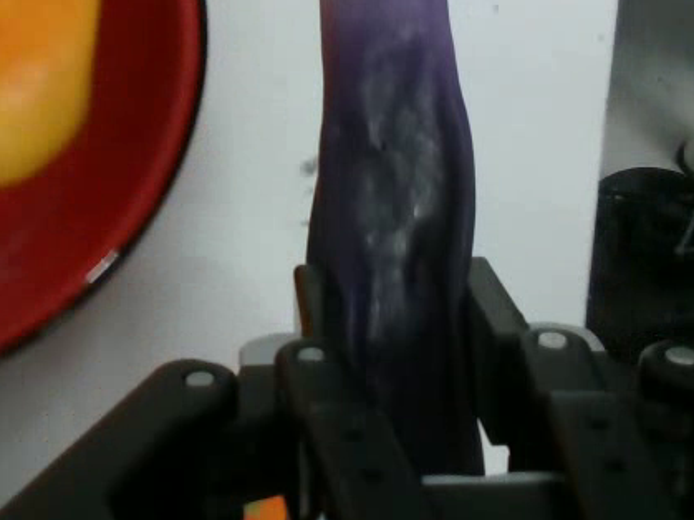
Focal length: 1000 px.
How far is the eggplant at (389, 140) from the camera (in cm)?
18.5
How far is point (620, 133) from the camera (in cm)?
97.8
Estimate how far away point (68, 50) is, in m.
0.291
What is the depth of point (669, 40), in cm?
100.6
